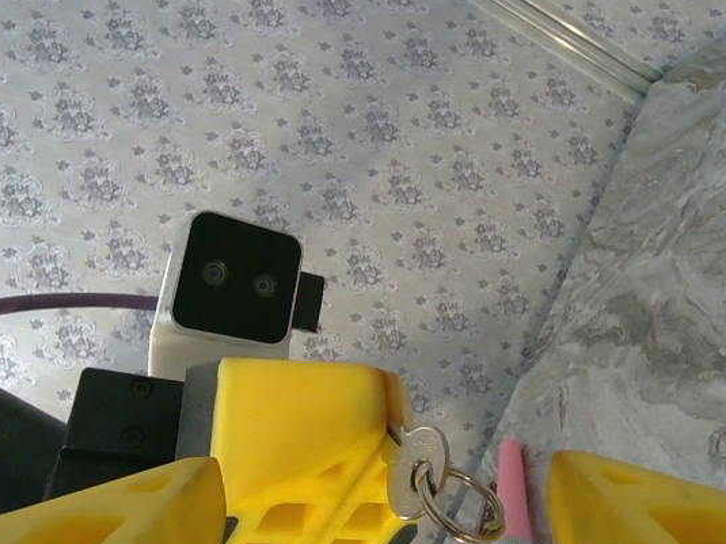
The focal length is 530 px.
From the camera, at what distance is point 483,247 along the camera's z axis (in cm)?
67.1

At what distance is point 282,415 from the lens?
0.10 metres

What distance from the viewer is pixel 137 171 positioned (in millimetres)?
613

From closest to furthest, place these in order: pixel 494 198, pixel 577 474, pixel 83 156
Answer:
pixel 577 474
pixel 83 156
pixel 494 198

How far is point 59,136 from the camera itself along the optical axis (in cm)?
60.3

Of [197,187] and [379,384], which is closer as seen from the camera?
[379,384]

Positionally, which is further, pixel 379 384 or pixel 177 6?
pixel 177 6

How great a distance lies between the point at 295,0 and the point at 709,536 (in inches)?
27.69

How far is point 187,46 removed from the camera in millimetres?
632

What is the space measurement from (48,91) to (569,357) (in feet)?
2.11

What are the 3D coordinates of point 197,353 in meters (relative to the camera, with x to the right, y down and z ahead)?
(-0.051, 0.025, 0.164)

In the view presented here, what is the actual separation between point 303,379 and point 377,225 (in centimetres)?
56.1

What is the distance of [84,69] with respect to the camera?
0.61 m

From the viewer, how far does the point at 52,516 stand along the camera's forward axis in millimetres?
72

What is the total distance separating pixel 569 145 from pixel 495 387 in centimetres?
33.4

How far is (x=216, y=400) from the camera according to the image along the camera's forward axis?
0.10 m

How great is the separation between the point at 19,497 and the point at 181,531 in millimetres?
154

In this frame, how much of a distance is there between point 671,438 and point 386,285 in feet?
1.17

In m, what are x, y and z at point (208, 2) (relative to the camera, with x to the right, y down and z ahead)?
(-0.184, -0.322, 0.639)

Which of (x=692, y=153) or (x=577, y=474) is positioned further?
(x=692, y=153)

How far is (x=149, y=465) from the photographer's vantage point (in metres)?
0.15

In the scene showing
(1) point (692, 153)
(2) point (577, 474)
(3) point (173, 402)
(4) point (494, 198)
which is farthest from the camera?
(4) point (494, 198)

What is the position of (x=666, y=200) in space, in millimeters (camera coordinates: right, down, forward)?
(302, -71, 513)
